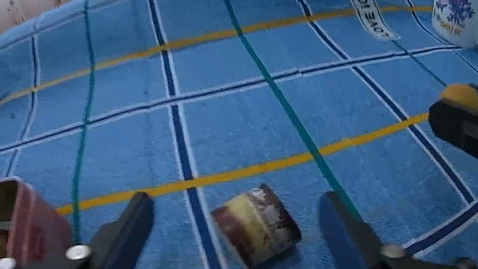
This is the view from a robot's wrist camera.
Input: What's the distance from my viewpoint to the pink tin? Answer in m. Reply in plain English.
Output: 0.108 m.
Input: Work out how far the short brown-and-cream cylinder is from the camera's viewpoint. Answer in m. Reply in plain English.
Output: The short brown-and-cream cylinder sits about 0.105 m away.
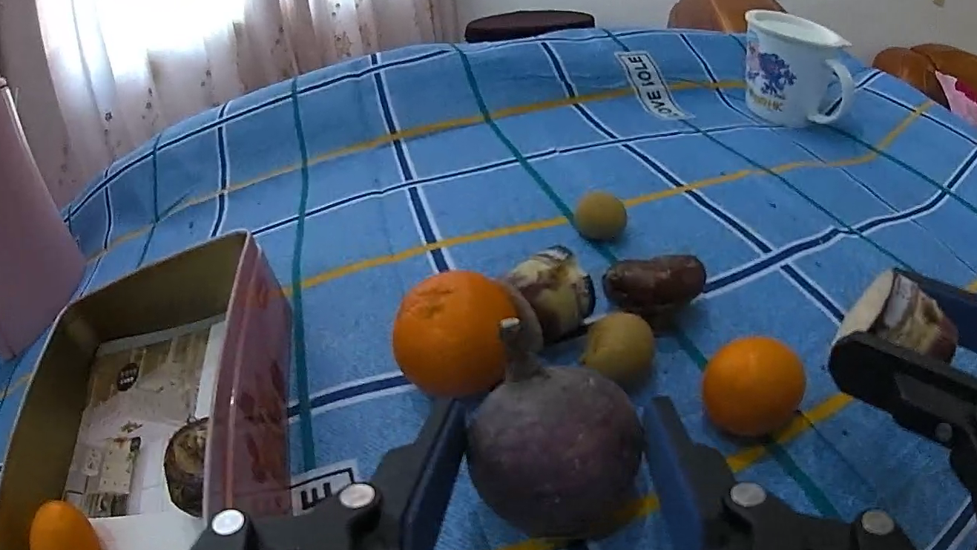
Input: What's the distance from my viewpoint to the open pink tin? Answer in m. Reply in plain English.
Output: 0.140 m.
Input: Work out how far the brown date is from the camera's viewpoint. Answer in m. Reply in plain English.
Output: The brown date sits about 0.173 m away.
